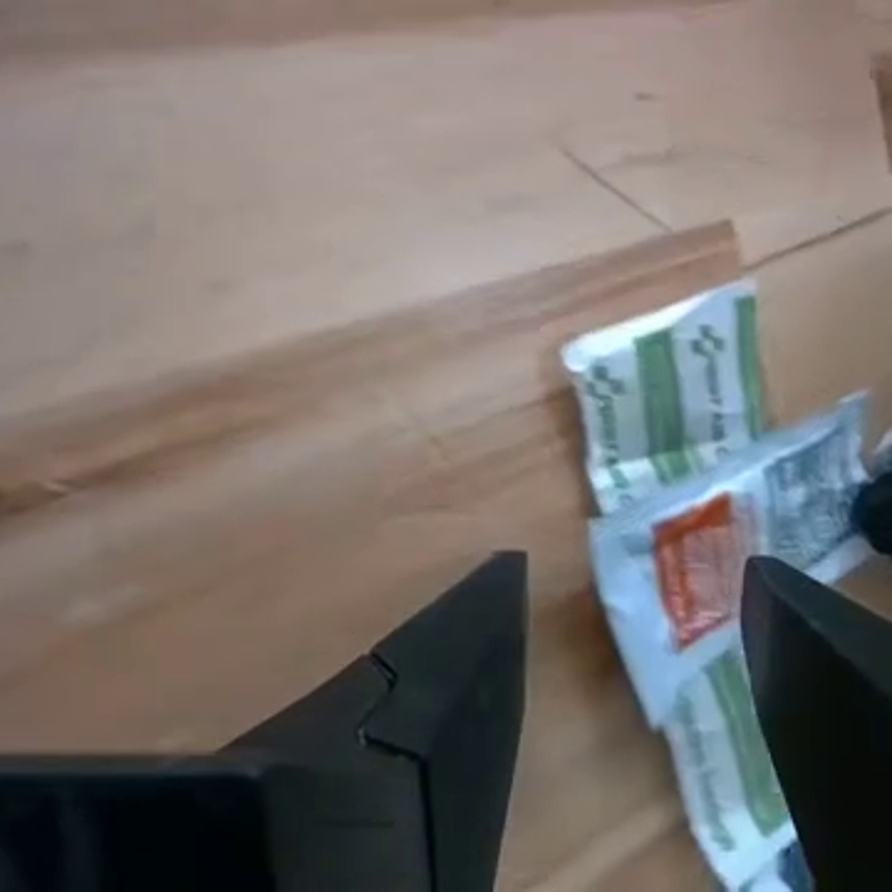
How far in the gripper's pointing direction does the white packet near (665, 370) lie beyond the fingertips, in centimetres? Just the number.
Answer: 1.7
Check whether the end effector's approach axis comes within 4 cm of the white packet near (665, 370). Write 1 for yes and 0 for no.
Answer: 1
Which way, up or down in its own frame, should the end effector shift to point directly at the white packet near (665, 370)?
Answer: up
